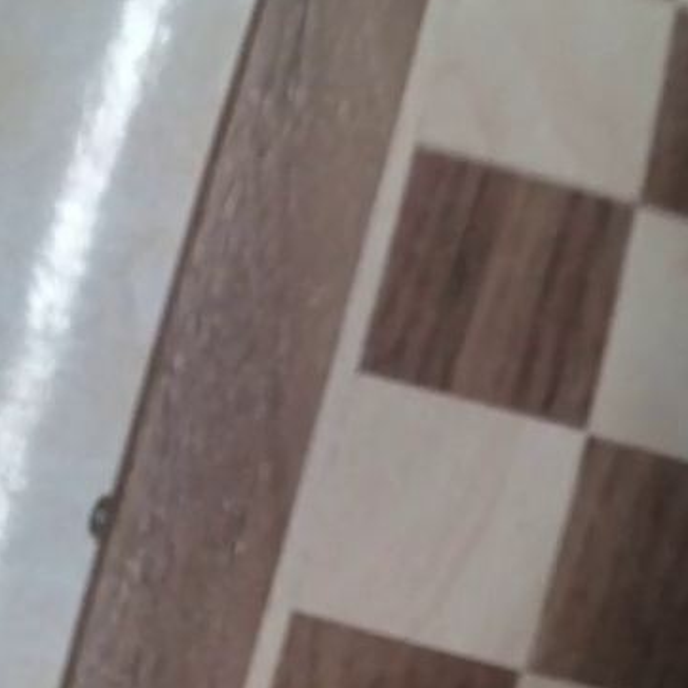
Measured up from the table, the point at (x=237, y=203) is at 1.0 inches.
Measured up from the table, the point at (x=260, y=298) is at 1.0 inches.
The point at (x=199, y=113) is 0.0 inches above the table.
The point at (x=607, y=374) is 1.0 inches above the table.
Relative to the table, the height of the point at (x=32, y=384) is 0.0 inches.
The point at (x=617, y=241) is 1.0 inches above the table.
